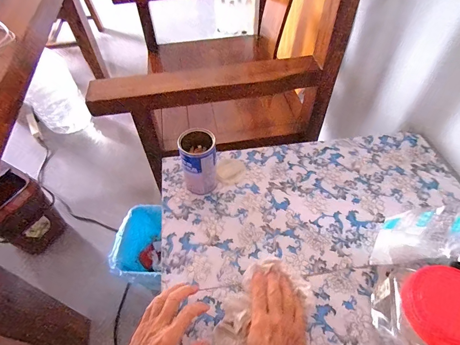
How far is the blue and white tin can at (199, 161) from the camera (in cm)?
54.0
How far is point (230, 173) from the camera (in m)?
0.61
